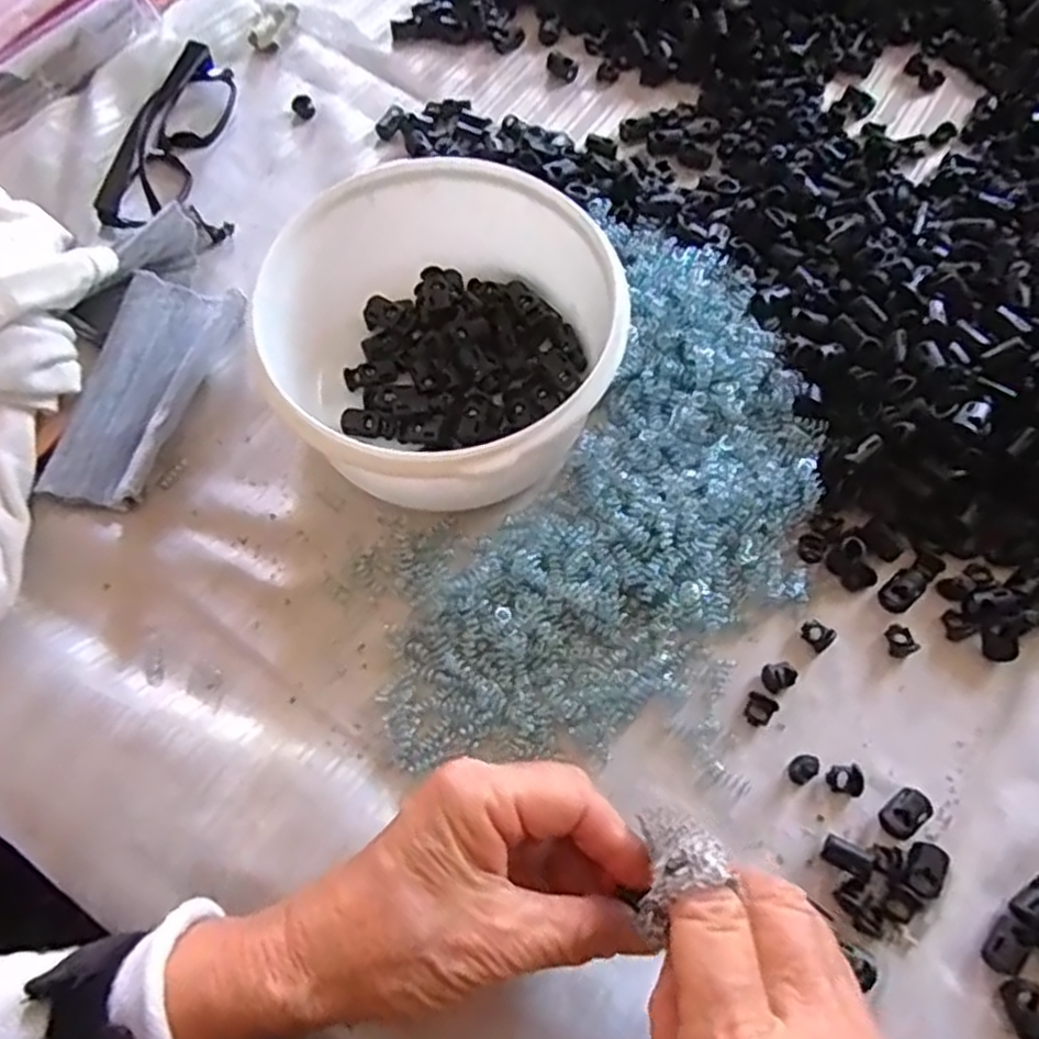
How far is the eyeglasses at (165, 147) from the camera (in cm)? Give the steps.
Edges: (206, 44), (107, 228)
Actual size ≈ 12.3 cm
Size in the image = √((206 − 107)² + (228 − 44)²) = 209 px
Focal length ≈ 780 px
Distance from the camera = focal length × actual size / size in the image = 780 × 12.3 / 209 = 45.9 cm
